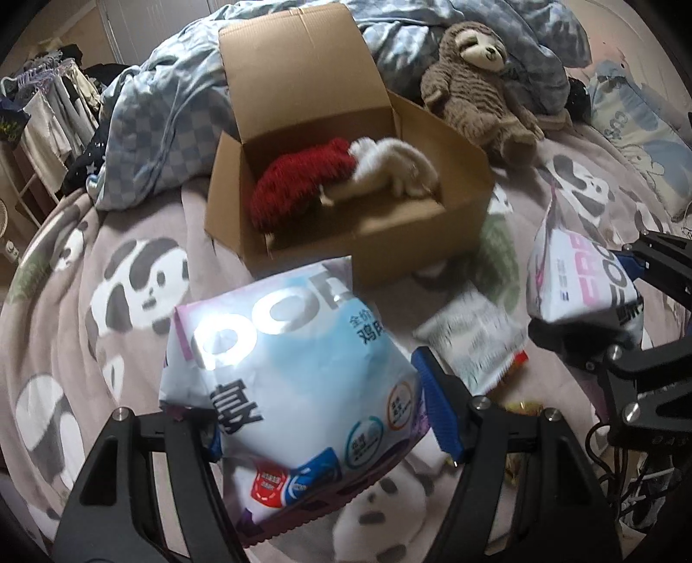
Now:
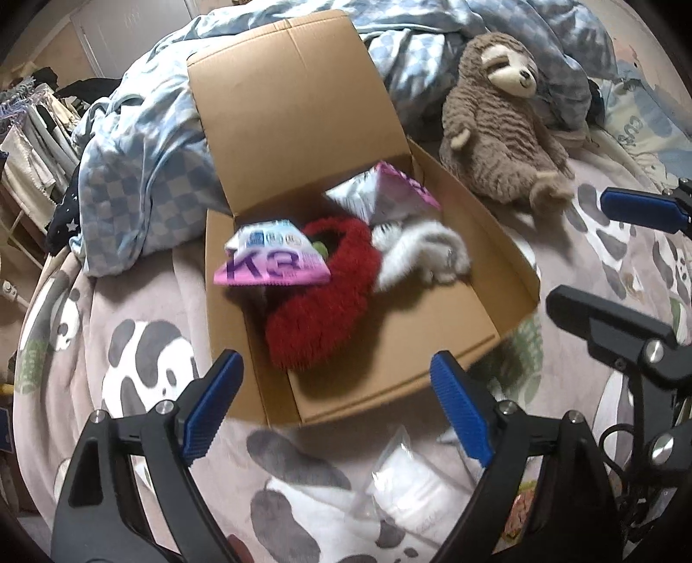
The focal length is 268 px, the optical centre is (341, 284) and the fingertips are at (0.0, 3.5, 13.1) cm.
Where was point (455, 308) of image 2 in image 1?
[421, 209]
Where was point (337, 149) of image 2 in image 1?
[331, 97]
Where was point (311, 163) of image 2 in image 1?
[309, 105]
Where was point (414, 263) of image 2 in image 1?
[384, 165]
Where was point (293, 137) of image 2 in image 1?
[297, 87]
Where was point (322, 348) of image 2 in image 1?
[291, 197]
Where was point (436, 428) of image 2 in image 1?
[410, 323]
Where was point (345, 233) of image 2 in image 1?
[327, 144]
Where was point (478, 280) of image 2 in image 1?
[444, 193]
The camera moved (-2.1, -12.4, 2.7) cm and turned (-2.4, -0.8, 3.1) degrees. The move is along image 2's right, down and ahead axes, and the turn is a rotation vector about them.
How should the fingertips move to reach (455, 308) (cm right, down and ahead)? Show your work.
Same point in image 1: (421, 209)
Lens distortion: small
Without the rotation = (421, 209) rotated by (2.4, 0.8, -3.1) degrees = (422, 192)
Disparity in y = 192 - 308 = -116 px
Pixels from centre = 192 - 284 = -92 px
Depth = (focal length × move down - pixels from centre × move ahead) / disparity = (268 × (-12.4) - (-92) × 2.7) / (-116) = (-3323.2 - (-248.4)) / (-116) = -3074.8 / (-116) = 26.5 cm
Right of the camera ≈ 12.1 cm
Down from the camera ≈ 2.5 cm
Offset = (right, down, depth) - fingertips = (12.1, 2.5, 26.5) - (0.0, 3.5, 13.1) = (12.1, -1.0, 13.4) cm
Between the fingers? no
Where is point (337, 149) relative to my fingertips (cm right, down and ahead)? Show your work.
Same point in image 1: (331, 97)
Lens distortion: too large to triangulate
Depth by eye ≈ 27.3 cm
Right of the camera ≈ -0.5 cm
Down from the camera ≈ -15.2 cm
Offset = (right, down, depth) - fingertips = (-0.5, -15.2, 27.3) - (0.0, 3.5, 13.1) = (-0.5, -18.7, 14.2) cm
Between the fingers? no
